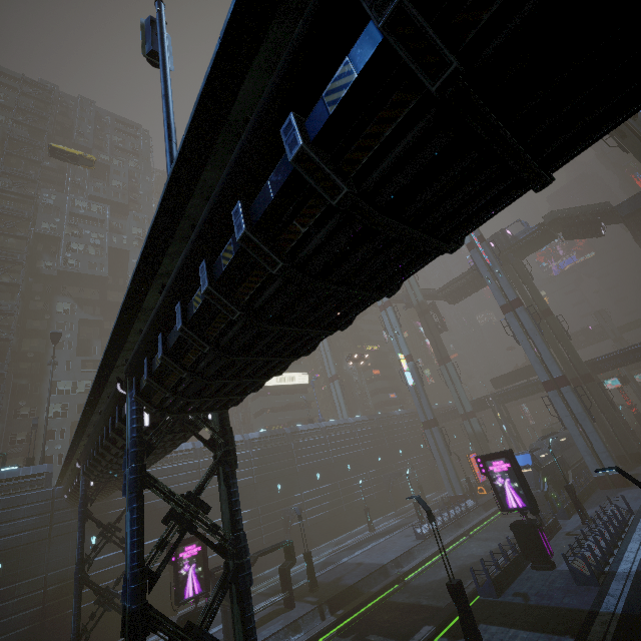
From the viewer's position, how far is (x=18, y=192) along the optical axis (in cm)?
4788

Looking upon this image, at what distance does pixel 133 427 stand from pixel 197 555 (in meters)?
16.6

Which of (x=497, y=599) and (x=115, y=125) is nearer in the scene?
(x=497, y=599)

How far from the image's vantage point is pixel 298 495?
3922cm

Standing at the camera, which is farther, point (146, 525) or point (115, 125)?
point (115, 125)

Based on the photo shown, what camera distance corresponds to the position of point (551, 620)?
13.2 metres

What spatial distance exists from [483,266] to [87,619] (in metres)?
49.5

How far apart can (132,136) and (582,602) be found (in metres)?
94.9

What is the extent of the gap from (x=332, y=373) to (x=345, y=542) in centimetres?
2636

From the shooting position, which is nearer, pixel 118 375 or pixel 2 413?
pixel 118 375

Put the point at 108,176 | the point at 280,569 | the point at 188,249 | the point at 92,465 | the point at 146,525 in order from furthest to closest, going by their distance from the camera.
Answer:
the point at 108,176 → the point at 146,525 → the point at 280,569 → the point at 92,465 → the point at 188,249

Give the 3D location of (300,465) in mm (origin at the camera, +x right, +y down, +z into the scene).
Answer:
(-2516, 18641, 41281)

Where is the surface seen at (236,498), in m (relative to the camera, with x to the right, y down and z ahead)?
(-2.52, 5.35, 9.65)

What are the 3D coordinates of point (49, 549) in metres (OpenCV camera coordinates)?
(-21.40, 18.07, 25.31)

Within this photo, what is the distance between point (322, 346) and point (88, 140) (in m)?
59.5

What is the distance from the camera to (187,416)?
390 inches

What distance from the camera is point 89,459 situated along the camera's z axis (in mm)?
15586

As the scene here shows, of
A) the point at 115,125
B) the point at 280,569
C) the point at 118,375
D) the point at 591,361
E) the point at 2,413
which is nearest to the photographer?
the point at 118,375

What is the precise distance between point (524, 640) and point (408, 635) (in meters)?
7.08

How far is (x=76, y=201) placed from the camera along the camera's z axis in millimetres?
52406

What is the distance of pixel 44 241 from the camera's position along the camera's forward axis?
4784cm

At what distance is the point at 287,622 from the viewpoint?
19797mm

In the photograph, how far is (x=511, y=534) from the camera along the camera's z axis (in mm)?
27688
